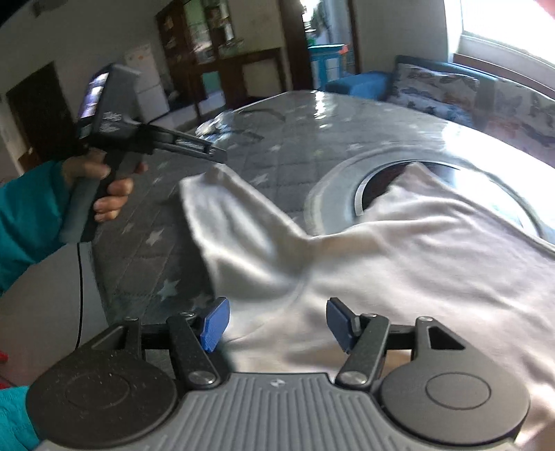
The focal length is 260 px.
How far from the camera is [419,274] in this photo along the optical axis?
7.72 inches

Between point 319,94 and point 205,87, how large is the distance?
12.262 ft

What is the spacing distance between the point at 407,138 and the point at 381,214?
0.238 m

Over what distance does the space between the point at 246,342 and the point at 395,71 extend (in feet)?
6.569

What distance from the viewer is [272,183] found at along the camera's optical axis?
33.1 centimetres

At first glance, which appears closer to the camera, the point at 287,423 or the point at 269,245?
the point at 287,423

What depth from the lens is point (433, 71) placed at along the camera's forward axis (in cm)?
120.8

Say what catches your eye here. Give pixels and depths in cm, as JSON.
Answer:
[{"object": "white T-shirt", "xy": [398, 256], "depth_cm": 21.3}, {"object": "dark star-patterned table cover", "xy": [145, 243], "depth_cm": 28.6}]

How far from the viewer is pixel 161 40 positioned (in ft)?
10.277

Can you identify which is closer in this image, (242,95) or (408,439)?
(408,439)

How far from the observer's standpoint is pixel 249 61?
2351 millimetres

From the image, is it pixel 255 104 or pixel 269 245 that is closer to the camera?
pixel 269 245

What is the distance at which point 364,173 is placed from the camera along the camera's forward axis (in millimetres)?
321

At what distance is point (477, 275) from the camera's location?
0.592 ft

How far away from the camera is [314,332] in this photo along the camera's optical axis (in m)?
0.174

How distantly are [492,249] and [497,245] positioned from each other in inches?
0.48

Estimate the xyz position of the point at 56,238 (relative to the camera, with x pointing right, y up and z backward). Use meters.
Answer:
(-0.246, 0.002, -0.208)

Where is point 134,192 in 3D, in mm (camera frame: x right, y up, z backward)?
(-248, 82, -394)
